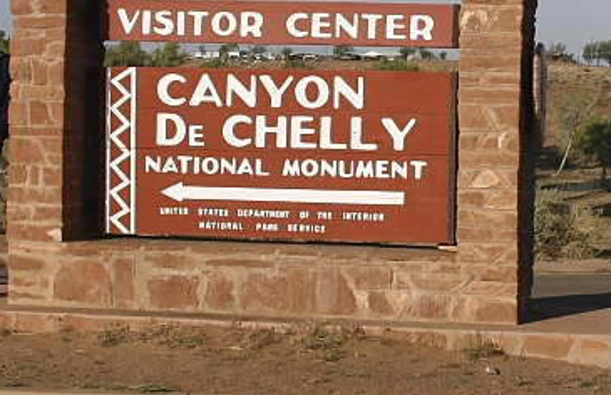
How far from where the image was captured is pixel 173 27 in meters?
9.79

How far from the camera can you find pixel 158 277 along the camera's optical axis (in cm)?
966

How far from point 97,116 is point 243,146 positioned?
1.19 m

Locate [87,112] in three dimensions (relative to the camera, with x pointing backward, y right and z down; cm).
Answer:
(-1004, -165, -64)

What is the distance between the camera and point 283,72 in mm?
9666

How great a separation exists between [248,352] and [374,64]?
1005 inches

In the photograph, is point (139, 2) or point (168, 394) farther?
point (139, 2)

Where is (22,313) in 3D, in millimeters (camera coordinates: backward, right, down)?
(-9503, -2029, 834)

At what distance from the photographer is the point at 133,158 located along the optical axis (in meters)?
10.0

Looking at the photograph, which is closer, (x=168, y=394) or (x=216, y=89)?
(x=168, y=394)

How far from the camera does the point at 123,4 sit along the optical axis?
9974 millimetres

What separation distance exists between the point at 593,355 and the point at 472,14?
2483 mm

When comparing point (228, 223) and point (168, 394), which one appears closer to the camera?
point (168, 394)

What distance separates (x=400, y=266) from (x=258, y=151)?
1.37 metres

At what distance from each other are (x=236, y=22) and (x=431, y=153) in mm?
1713

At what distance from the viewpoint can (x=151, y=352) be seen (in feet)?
29.1

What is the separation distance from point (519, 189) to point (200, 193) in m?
2.37

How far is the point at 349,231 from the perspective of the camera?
9.67m

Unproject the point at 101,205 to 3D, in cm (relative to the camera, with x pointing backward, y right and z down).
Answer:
(-1013, -156, 6)

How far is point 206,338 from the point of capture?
30.0ft

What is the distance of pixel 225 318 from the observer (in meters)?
9.43
